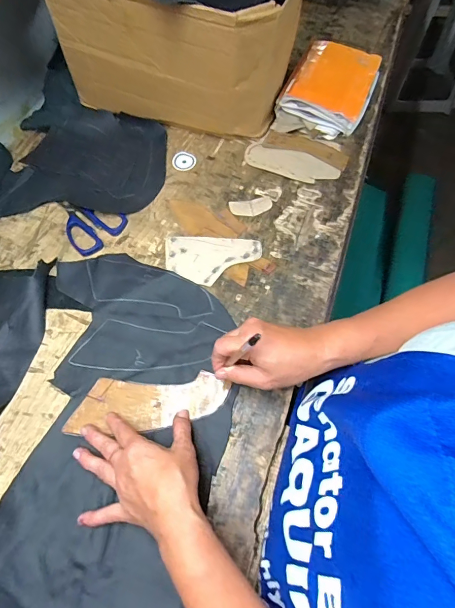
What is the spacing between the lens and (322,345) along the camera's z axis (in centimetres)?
37.7

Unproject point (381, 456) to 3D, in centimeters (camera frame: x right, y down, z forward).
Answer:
(8.9, 8.6, 23.4)

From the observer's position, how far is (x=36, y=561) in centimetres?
38.4

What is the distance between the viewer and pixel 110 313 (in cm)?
48.7

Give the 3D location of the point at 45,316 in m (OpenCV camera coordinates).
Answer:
(-0.245, 0.013, 0.487)

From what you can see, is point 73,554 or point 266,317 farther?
point 266,317

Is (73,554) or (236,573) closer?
(236,573)

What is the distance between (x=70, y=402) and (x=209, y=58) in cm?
47.6

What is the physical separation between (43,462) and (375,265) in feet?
4.163

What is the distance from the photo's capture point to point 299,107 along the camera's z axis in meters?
0.589

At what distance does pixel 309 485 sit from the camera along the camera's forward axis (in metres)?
0.323

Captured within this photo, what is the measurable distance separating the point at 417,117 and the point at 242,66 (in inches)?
58.79

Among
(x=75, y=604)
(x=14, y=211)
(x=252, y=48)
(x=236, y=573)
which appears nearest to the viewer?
(x=236, y=573)

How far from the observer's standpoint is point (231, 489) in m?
0.405

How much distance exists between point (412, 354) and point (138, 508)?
0.889 feet

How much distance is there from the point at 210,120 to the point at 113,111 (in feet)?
0.627

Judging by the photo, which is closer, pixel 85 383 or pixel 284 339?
pixel 284 339

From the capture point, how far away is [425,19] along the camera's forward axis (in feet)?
4.413

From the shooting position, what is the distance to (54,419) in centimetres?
43.5

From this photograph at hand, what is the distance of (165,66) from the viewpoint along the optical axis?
49.1 centimetres

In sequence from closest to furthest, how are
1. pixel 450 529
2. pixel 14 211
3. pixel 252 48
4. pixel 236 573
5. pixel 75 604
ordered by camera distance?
1. pixel 450 529
2. pixel 236 573
3. pixel 75 604
4. pixel 252 48
5. pixel 14 211

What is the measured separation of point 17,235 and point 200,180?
11.78 inches

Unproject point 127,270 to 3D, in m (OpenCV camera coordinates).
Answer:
(-0.143, -0.050, 0.511)
